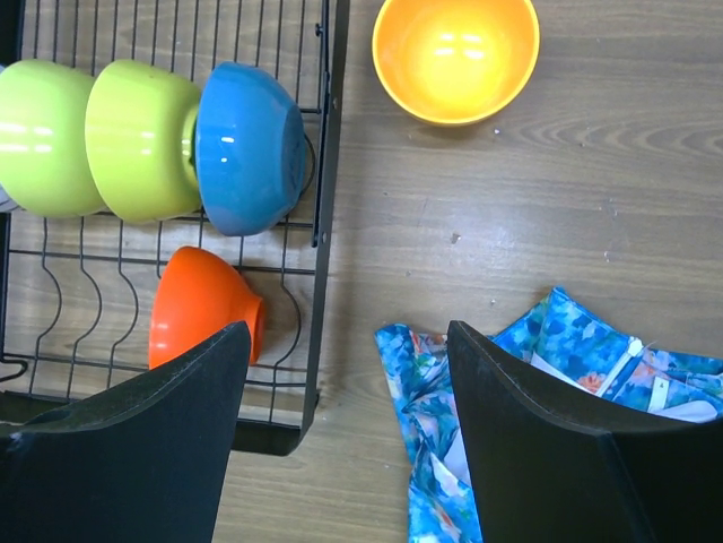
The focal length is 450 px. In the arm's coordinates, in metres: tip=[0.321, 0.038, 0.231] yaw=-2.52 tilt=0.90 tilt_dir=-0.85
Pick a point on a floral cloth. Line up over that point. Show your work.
Floral cloth: at (558, 336)
Spot straight below the gripper: (389, 302)
Error right in the picture ≈ 0.121 m
Error up in the picture ≈ -0.023 m
Picture right, in the arm's axes = (cos(yaw), sin(yaw)) = (cos(-2.52), sin(-2.52)) = (-0.813, -0.582)
Picture up, in the arm's axes = (-sin(yaw), cos(yaw)) = (0.582, -0.813)
Move = error right × picture right + error up × picture up = 0.121 × (-0.813, -0.582) + (-0.023) × (0.582, -0.813) = (-0.112, -0.052) m
Target = tip + move = (0.321, 0.038) + (-0.112, -0.052) = (0.209, -0.014) m
Distance to move = √((-0.112)² + (-0.052)²) = 0.123 m
Lined up already (within 0.02 m)? 0.123 ≥ 0.02, so no
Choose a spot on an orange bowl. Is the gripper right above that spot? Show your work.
Orange bowl: at (453, 59)
Spot straight below the gripper: (389, 302)
Error right in the picture ≈ 0.053 m
Error up in the picture ≈ 0.186 m
Picture right, in the arm's axes = (cos(yaw), sin(yaw)) = (cos(-2.52), sin(-2.52)) = (-0.813, -0.582)
Picture up, in the arm's axes = (-sin(yaw), cos(yaw)) = (0.582, -0.813)
Move = error right × picture right + error up × picture up = 0.053 × (-0.813, -0.582) + 0.186 × (0.582, -0.813) = (0.065, -0.182) m
Target = tip + move = (0.321, 0.038) + (0.065, -0.182) = (0.386, -0.144) m
Distance to move = √(0.065² + (-0.182)²) = 0.193 m
Lined up (within 0.02 m)? 0.193 ≥ 0.02, so no
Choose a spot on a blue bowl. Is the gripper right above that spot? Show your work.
Blue bowl: at (250, 127)
Spot straight below the gripper: (389, 302)
Error right in the picture ≈ -0.073 m
Error up in the picture ≈ 0.109 m
Picture right, in the arm's axes = (cos(yaw), sin(yaw)) = (cos(-2.52), sin(-2.52)) = (-0.813, -0.582)
Picture up, in the arm's axes = (-sin(yaw), cos(yaw)) = (0.582, -0.813)
Move = error right × picture right + error up × picture up = -0.073 × (-0.813, -0.582) + 0.109 × (0.582, -0.813) = (0.123, -0.046) m
Target = tip + move = (0.321, 0.038) + (0.123, -0.046) = (0.444, -0.008) m
Distance to move = √(0.123² + (-0.046)²) = 0.131 m
Lined up (within 0.02 m)? 0.131 ≥ 0.02, so no
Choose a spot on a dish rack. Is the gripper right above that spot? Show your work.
Dish rack: at (79, 277)
Spot straight below the gripper: (389, 302)
Error right in the picture ≈ -0.278 m
Error up in the picture ≈ 0.024 m
Picture right, in the arm's axes = (cos(yaw), sin(yaw)) = (cos(-2.52), sin(-2.52)) = (-0.813, -0.582)
Picture up, in the arm's axes = (-sin(yaw), cos(yaw)) = (0.582, -0.813)
Move = error right × picture right + error up × picture up = -0.278 × (-0.813, -0.582) + 0.024 × (0.582, -0.813) = (0.240, 0.142) m
Target = tip + move = (0.321, 0.038) + (0.240, 0.142) = (0.561, 0.180) m
Distance to move = √(0.240² + 0.142²) = 0.279 m
Lined up (within 0.02 m)? 0.279 ≥ 0.02, so no
